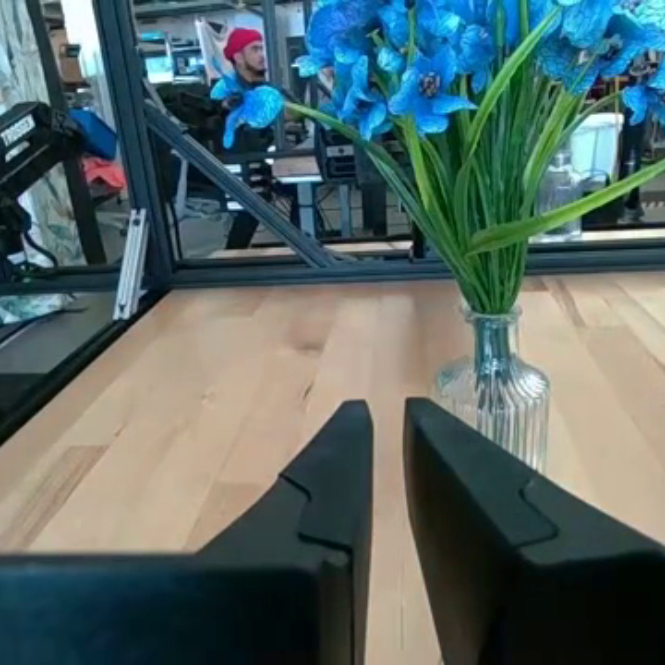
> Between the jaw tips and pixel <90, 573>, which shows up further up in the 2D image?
In the 2D image, the jaw tips appear further up.
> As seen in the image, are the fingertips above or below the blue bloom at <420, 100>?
In the image, the fingertips are below the blue bloom at <420, 100>.
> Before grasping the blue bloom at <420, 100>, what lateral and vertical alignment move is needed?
Shift 3.1 cm to the right and 5.8 cm up.
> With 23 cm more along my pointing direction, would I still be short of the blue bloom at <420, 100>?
no
